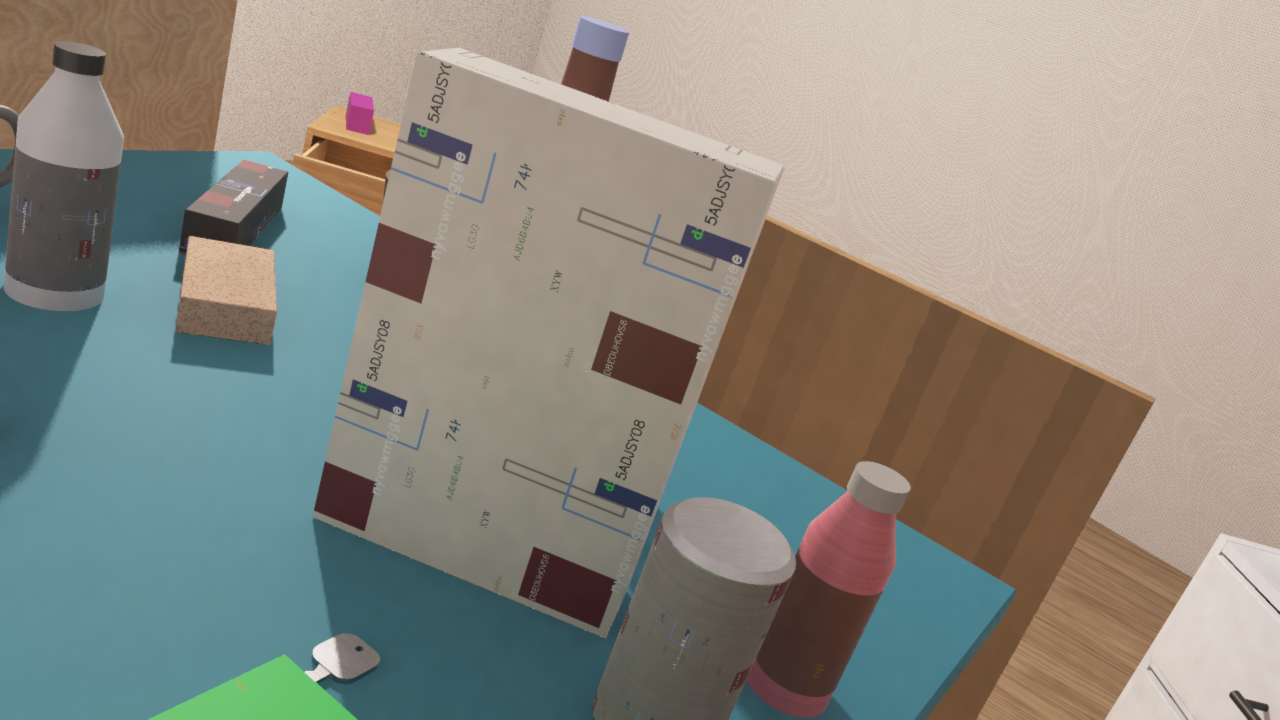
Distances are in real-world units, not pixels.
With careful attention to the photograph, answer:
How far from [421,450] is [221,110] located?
12.291 ft

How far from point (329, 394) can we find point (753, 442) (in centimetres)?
35.2

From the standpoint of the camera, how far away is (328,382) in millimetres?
752

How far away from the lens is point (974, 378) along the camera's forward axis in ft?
3.324

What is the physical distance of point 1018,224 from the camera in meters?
3.477

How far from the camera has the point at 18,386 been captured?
0.630 metres

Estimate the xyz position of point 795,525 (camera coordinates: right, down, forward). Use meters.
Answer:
(0.115, 0.123, 0.776)

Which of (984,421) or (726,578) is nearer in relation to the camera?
(726,578)

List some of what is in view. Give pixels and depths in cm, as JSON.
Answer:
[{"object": "bottle", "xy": [831, 594], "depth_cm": 54.7}]

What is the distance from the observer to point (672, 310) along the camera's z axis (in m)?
0.516

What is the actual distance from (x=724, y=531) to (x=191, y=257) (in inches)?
20.53

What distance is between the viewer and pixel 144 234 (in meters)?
0.884

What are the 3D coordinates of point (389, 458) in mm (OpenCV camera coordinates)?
(-139, 55, 578)

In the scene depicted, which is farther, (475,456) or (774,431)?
(774,431)

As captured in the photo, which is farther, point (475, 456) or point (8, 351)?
point (8, 351)

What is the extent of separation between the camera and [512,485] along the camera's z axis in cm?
56.7

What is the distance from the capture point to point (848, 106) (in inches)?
151.27

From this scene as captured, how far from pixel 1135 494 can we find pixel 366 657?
3295mm
